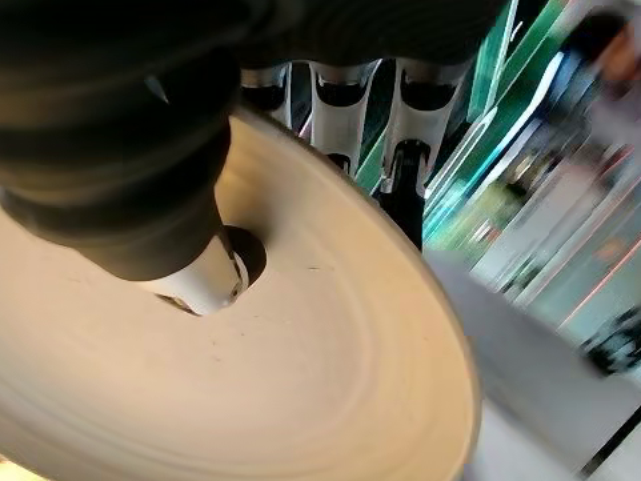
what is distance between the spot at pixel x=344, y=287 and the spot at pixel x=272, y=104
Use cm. About 5.7cm.
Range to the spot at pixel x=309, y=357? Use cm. About 15.3cm.
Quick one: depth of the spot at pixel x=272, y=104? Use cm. About 12.7cm.
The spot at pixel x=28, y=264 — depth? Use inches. About 5.7in.
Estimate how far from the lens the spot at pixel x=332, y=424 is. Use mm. About 171mm.
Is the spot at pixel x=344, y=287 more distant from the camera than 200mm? No.
